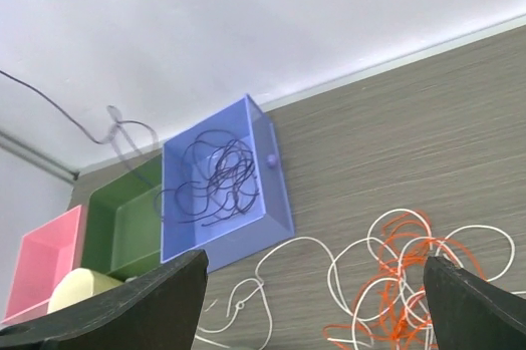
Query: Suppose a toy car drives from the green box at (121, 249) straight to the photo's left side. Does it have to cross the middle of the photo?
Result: no
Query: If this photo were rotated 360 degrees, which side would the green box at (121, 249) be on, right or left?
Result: left
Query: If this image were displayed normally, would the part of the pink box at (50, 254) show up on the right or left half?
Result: left
